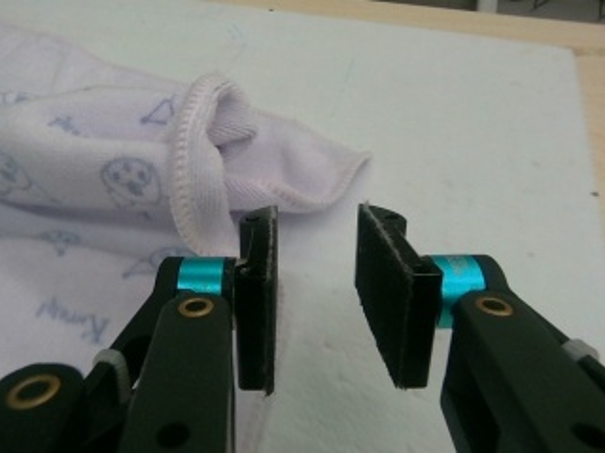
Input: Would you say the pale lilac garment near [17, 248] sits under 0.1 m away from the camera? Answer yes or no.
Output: no
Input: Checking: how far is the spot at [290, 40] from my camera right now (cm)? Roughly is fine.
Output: around 27 cm
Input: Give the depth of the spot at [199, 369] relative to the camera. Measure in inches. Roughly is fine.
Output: around 2 in
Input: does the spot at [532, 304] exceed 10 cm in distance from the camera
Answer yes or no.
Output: yes
